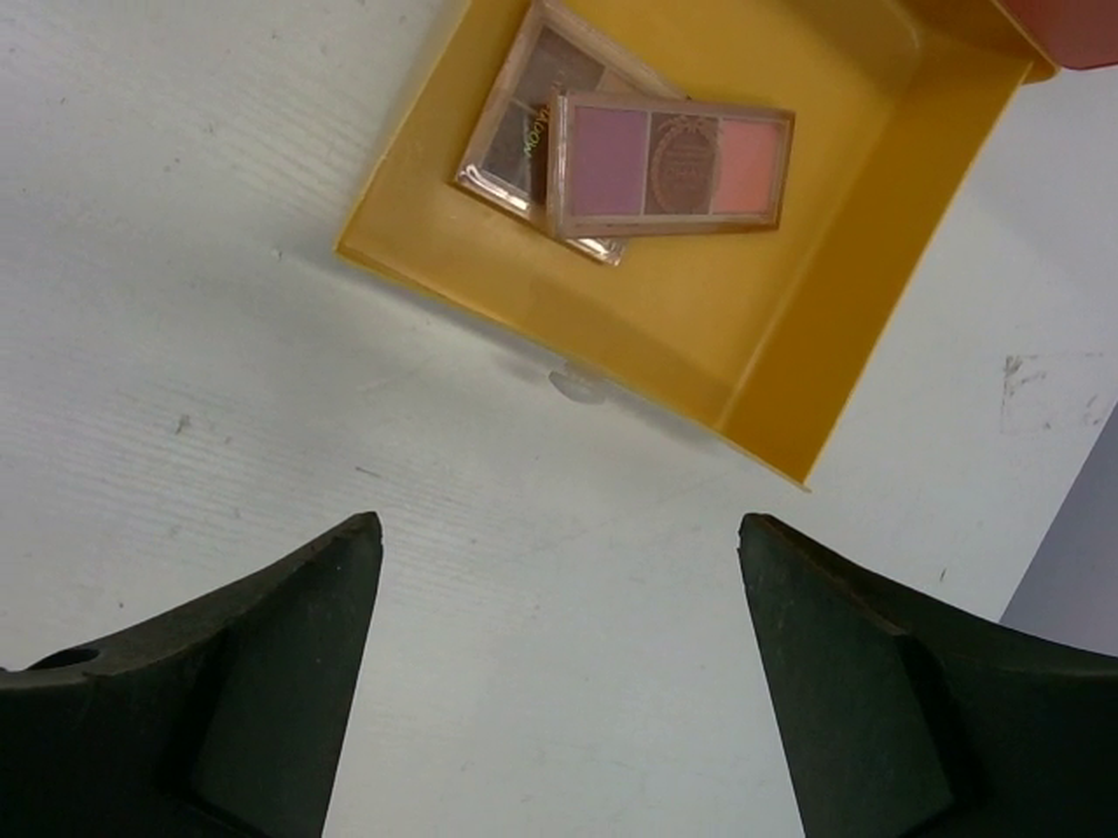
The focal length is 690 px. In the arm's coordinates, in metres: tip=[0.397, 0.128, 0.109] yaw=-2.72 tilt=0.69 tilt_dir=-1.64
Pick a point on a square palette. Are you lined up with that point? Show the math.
Square palette: at (641, 166)
Going straight down, the gripper lands at: (443, 415)
Offset right in the picture ~ 0.069 m
Offset up in the picture ~ 0.087 m
Picture right, in the arm's axes = (cos(yaw), sin(yaw)) = (cos(-2.72), sin(-2.72)) = (-0.912, -0.409)
Picture up, in the arm's axes = (-sin(yaw), cos(yaw)) = (0.409, -0.912)
Move = offset right * picture right + offset up * picture up = 0.069 * (-0.912, -0.409) + 0.087 * (0.409, -0.912) = (-0.027, -0.108) m
Target = tip + move = (0.397, 0.128) + (-0.027, -0.108) = (0.370, 0.020) m
Distance to move = sqrt((-0.027)**2 + (-0.108)**2) = 0.111 m
Lined up (within 0.02 m)? 0.111 >= 0.02, so no
